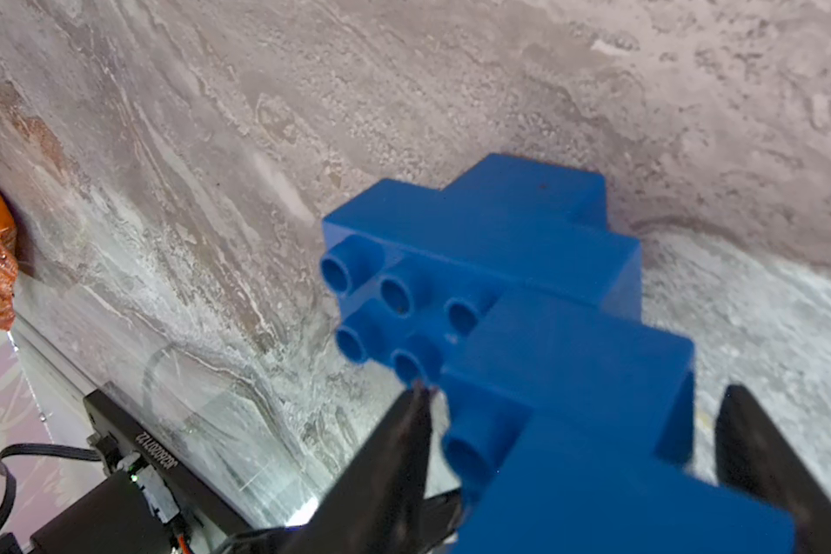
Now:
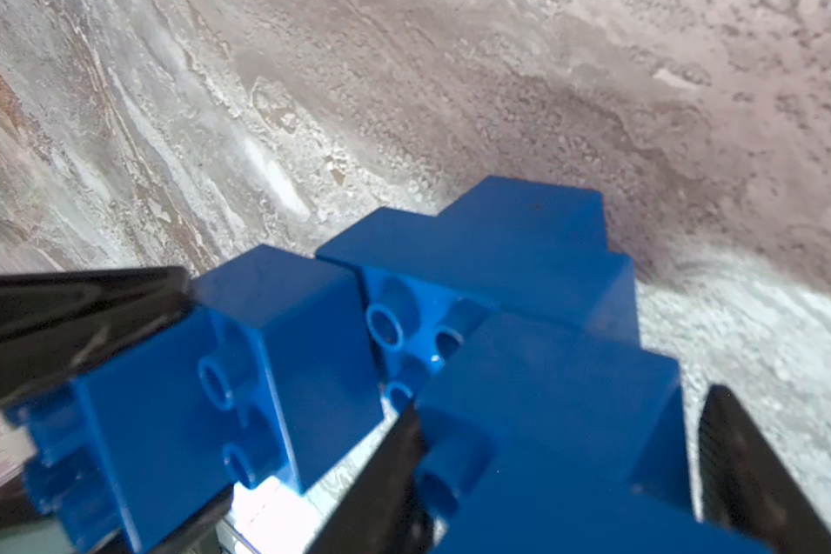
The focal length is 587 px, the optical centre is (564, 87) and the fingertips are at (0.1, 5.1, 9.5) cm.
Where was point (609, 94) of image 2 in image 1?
[556, 69]
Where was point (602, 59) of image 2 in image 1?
[546, 38]
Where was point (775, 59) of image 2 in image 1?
[690, 18]
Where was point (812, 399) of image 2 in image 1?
[764, 342]
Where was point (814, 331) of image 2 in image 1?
[757, 274]
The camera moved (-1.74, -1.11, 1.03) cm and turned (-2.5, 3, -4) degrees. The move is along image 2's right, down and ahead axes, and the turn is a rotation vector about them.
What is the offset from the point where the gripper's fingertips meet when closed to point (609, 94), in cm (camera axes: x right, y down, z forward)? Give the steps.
In image 1: (556, 69)
Lens distortion: small
Corrected for the turn = (556, 69) rotated by (2.5, -3, 4) degrees = (527, 42)
Shift in x = 527 - 609 = -82 px
Pixels from centre = 527 - 564 = -37 px
Depth = (focal length * move right - pixels from centre * move ahead) / shift = (587 * (-1.74) - (-37) * 1.03) / (-82) = (-1021.38 - (-38.11)) / (-82) = -983.27 / (-82) = 12.0 cm
Right of the camera = (x - centre x) * depth / focal length = (609 - 564) * 12.0 / 587 = 0.9 cm
Down from the camera = (y - centre y) * depth / focal length = (94 - 87) * 12.0 / 587 = 0.1 cm
From the fingertips = (right, down, depth) - fingertips = (0.9, 0.1, 12.0) - (0.1, 5.1, 9.5) = (0.8, -5.0, 2.5) cm
Between the fingers? no
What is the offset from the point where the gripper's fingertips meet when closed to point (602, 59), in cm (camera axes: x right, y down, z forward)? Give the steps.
In image 1: (546, 38)
Lens distortion: small
Corrected for the turn = (546, 38) rotated by (2.5, -3, 4) degrees = (519, 10)
Shift in x = 519 - 602 = -83 px
Pixels from centre = 519 - 564 = -45 px
Depth = (focal length * move right - pixels from centre * move ahead) / shift = (587 * (-1.74) - (-45) * 1.03) / (-83) = (-1021.38 - (-46.35)) / (-83) = -975.03 / (-83) = 11.7 cm
Right of the camera = (x - centre x) * depth / focal length = (602 - 564) * 11.7 / 587 = 0.8 cm
Down from the camera = (y - centre y) * depth / focal length = (59 - 87) * 11.7 / 587 = -0.6 cm
From the fingertips = (right, down, depth) - fingertips = (0.8, -0.6, 11.7) - (0.1, 5.1, 9.5) = (0.7, -5.7, 2.2) cm
Between the fingers? no
